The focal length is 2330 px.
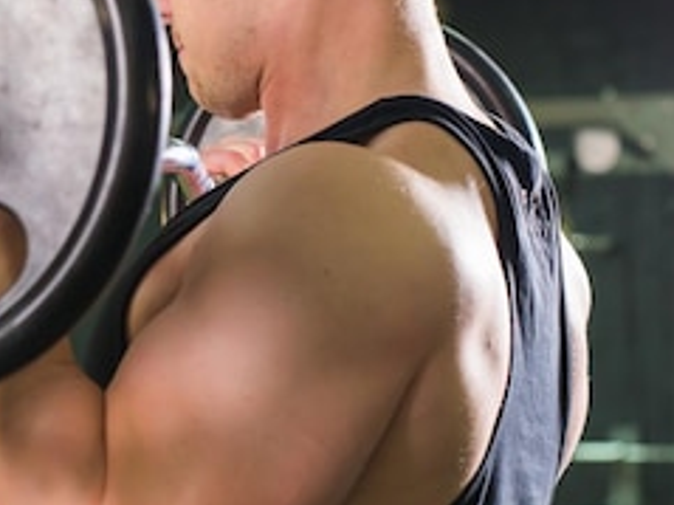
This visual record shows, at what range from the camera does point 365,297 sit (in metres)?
1.03

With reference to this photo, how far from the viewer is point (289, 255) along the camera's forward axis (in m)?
1.02

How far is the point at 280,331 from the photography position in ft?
3.32

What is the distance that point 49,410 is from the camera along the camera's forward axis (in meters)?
1.02

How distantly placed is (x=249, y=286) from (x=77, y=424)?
0.32 ft

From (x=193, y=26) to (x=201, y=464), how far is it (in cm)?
26

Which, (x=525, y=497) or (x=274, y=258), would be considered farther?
(x=525, y=497)

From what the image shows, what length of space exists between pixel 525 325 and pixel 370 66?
0.15 m

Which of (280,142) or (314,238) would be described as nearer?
(314,238)

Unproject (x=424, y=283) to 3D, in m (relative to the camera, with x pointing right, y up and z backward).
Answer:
(0.04, -0.01, -1.05)

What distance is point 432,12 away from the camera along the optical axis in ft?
4.11

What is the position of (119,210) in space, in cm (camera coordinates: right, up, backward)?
(-9, 2, -93)

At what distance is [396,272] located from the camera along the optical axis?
1.04m

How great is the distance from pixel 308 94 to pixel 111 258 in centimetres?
28

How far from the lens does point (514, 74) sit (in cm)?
492

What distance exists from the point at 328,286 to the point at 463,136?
0.57ft

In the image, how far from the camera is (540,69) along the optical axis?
16.1 feet

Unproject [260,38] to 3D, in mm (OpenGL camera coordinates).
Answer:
(-38, 108, -1177)

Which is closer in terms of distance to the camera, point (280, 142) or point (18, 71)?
point (18, 71)

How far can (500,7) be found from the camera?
191 inches

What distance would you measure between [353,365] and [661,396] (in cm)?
393
